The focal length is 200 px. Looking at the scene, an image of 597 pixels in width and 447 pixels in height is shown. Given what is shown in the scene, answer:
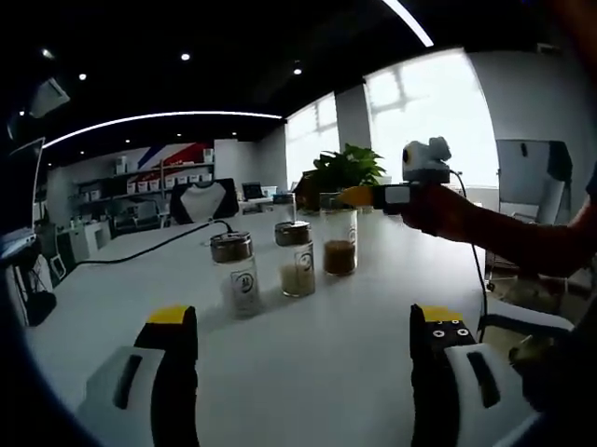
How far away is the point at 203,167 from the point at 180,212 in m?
4.045

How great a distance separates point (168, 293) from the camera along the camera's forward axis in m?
0.222

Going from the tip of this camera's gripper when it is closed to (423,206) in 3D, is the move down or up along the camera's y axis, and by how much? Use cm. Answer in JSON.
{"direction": "up", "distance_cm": 7.2}

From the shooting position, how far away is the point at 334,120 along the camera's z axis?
3.012 metres

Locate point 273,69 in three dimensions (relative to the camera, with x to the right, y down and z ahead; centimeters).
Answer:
(-48.5, -238.2, 232.9)

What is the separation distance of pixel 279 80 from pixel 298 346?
142.13 inches

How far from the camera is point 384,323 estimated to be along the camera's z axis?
16.0 cm

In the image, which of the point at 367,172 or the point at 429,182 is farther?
the point at 367,172

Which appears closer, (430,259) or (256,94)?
(430,259)

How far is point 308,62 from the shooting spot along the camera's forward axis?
219.8 cm

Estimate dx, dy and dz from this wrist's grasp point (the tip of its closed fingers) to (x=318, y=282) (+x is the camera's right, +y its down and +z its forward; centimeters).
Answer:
(2.1, 3.3, 14.0)

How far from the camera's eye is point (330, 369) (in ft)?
0.375

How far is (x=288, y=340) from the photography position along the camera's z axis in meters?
0.151

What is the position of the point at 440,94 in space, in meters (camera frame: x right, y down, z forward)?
(1.601, -1.516, 1.518)

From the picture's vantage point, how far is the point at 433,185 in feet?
0.731

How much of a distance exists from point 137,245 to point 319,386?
2.380 ft

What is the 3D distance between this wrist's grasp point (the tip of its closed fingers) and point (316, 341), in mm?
59

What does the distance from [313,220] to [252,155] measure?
5.030 metres

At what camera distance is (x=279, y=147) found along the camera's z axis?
14.644 ft

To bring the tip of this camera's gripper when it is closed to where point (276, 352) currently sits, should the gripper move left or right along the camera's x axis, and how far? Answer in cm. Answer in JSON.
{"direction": "left", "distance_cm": 2.1}

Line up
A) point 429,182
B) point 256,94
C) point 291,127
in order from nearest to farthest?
point 429,182
point 256,94
point 291,127

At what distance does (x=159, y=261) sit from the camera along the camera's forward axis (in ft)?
1.177

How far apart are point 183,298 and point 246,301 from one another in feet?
0.371

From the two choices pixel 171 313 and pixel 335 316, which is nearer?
pixel 171 313

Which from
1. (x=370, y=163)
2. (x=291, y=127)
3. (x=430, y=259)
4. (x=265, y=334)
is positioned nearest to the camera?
(x=265, y=334)

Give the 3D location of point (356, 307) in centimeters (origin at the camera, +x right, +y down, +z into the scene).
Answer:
(5.7, 9.3, 19.6)

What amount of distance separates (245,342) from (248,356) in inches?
0.75
